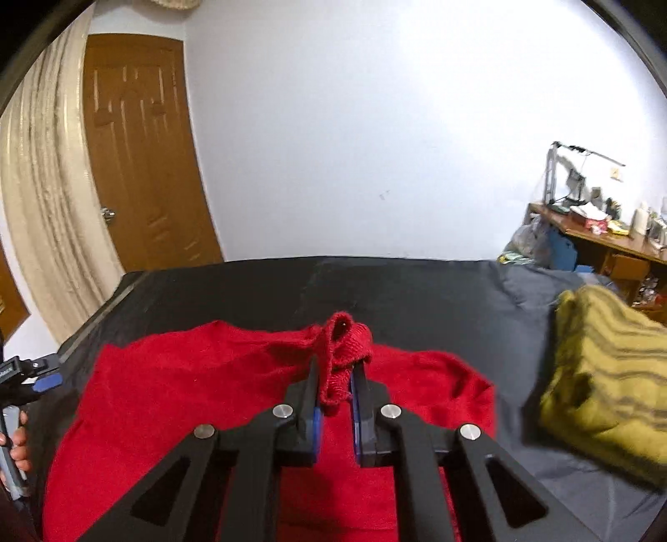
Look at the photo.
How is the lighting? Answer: The room is brightly lit, with the white wall looking especially bright.
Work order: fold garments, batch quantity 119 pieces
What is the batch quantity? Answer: 119 pieces
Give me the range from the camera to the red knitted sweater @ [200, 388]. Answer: around 22.1 cm
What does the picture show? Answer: Two dark gripper jaws hold up a bunched part of a red knit fabric in an indoor room.
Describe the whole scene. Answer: A gripper pinches a piece of red fabric lying on a dark covered surface, with a folded yellow striped cloth to the right. Behind are a white wall, a brown door beside a pale curtain, and a cluttered wooden desk. Part of a hand and another device show at the left edge.
